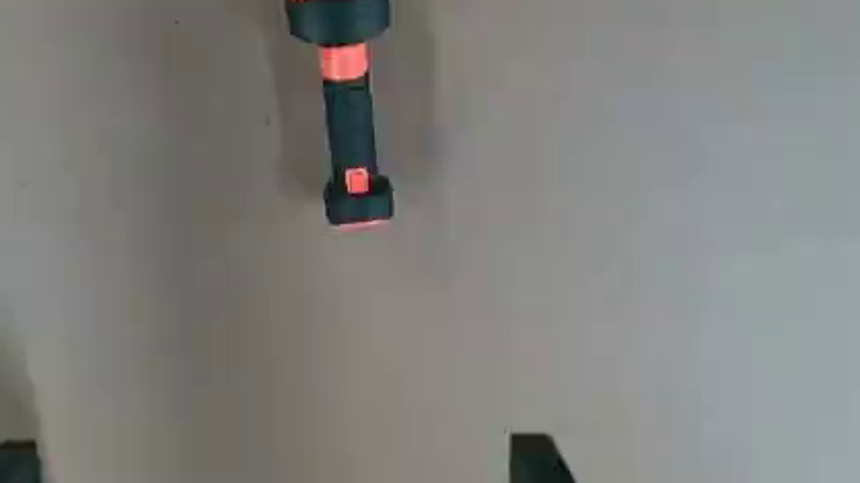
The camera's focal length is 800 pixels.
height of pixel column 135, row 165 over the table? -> 0.0 cm
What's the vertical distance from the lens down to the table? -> 59.9 cm
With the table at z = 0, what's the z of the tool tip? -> 45.4 cm
